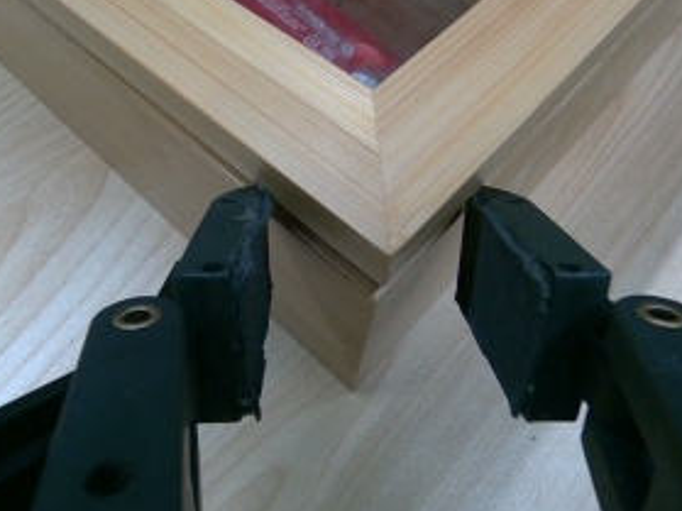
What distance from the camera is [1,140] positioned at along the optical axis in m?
0.196

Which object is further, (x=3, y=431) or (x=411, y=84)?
(x=411, y=84)

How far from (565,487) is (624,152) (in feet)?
0.414

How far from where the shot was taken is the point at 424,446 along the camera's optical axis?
15.5cm

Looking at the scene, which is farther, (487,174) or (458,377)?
(458,377)

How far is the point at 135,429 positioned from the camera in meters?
0.054

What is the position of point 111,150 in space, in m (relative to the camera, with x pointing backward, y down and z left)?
(-0.174, -0.035, 0.077)

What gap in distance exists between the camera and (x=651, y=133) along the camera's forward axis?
20.9 cm

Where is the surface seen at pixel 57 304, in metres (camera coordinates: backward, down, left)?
(-0.169, 0.016, 0.092)

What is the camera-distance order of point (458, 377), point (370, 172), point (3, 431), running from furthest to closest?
1. point (458, 377)
2. point (370, 172)
3. point (3, 431)

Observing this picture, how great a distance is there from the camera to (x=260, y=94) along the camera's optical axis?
0.093m

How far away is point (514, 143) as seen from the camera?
99 mm

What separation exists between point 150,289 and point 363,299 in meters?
0.100

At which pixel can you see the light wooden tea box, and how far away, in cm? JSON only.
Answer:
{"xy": [350, 133], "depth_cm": 9.0}

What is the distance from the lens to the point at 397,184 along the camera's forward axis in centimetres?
8.7

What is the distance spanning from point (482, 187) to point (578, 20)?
39 mm

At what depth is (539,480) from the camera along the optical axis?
0.152 meters

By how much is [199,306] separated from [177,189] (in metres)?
0.079
